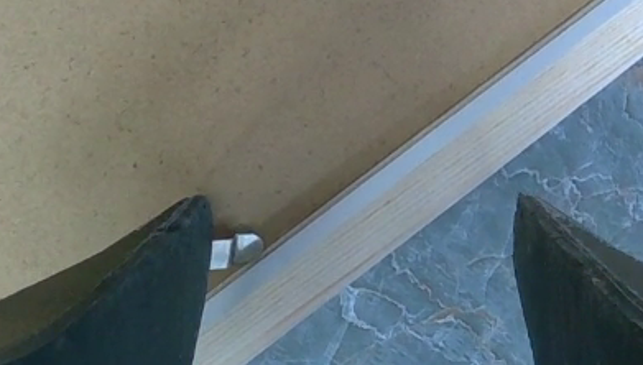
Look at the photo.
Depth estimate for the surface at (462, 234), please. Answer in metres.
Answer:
That's 0.20 metres.
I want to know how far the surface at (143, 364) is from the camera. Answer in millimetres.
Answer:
That's 108 millimetres.
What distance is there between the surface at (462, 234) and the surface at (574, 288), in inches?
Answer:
Around 4 inches.
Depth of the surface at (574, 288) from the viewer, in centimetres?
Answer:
Looks like 10 centimetres.
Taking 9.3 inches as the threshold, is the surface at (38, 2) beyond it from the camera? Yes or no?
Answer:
No.
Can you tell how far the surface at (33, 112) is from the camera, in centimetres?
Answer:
Depth: 14 centimetres.
